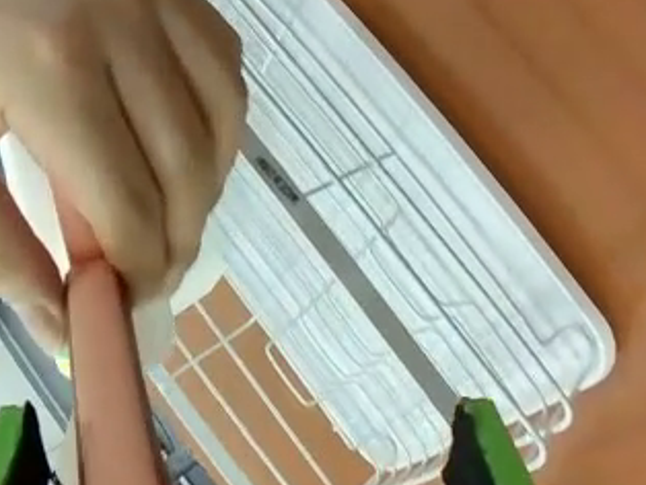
> Find the depth of pixel (303,309). Tell me briefly.
Pixel (303,309) lies at roughly 626 mm from the camera.
> need distance pixel (303,309) to pixel (44,64)
Tell me briefly.
The real-world distance between pixel (303,309) and pixel (44,64) is approximately 453 mm.
> From the viewpoint of this shot, is pixel (424,317) under 630 mm away?
Yes.
> What's the depth to pixel (468,56)? Tell me briefly.
The distance from the camera to pixel (468,56) is 414 mm.
